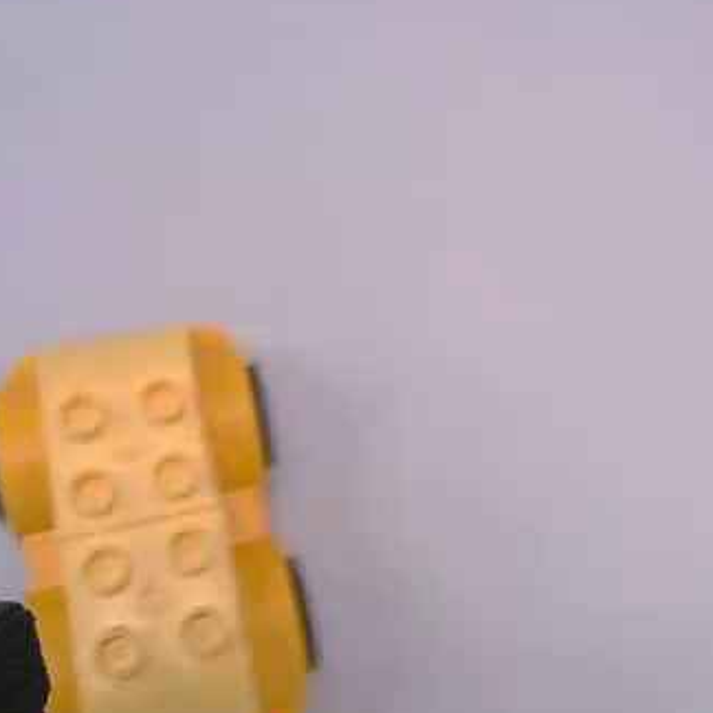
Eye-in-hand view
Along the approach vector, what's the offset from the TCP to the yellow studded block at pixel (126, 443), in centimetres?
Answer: roughly 7.8 cm
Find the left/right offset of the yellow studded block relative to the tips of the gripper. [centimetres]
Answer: left: 6.7 cm
